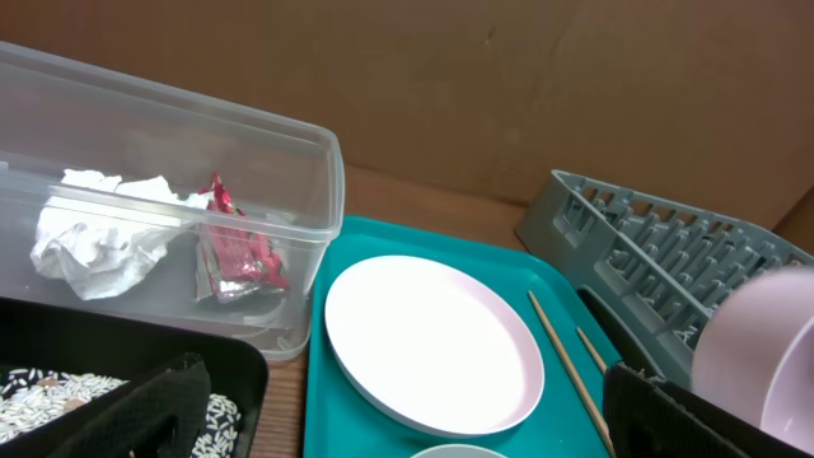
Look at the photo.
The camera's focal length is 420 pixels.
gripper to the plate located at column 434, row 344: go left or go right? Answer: right
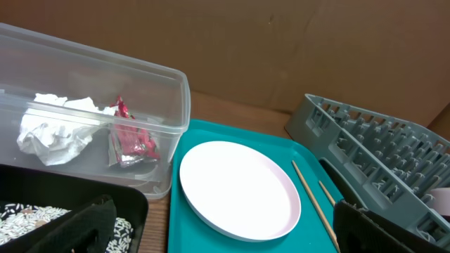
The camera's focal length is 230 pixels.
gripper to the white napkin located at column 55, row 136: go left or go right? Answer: left
